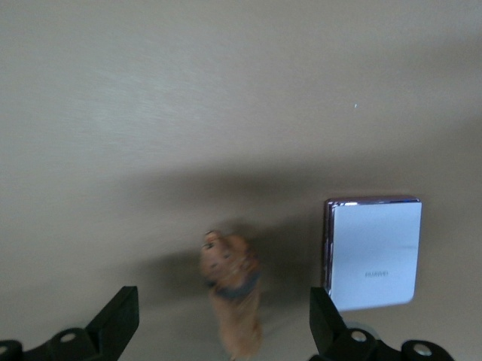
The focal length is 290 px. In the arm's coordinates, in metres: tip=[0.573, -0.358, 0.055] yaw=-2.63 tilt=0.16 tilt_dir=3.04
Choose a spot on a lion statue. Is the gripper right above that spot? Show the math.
Lion statue: at (232, 297)
Spot straight below the gripper: (223, 280)
Gap right in the image: about 0.005 m
Gap up in the image: about -0.012 m
Image right, in the arm's axes = (cos(yaw), sin(yaw)) = (cos(-2.63), sin(-2.63)) = (-0.872, -0.490)
Image up, in the arm's axes = (-sin(yaw), cos(yaw)) = (0.490, -0.872)
Move = gap right * image right + gap up * image up = 0.005 * (-0.872, -0.490) + (-0.012) * (0.490, -0.872) = (-0.010, 0.008) m
Goal = tip + move = (0.573, -0.358) + (-0.010, 0.008) = (0.563, -0.350) m
Length of the move = sqrt((-0.010)^2 + 0.008^2) = 0.013 m
Lined up (within 0.02 m)? 0.013 < 0.02, so yes
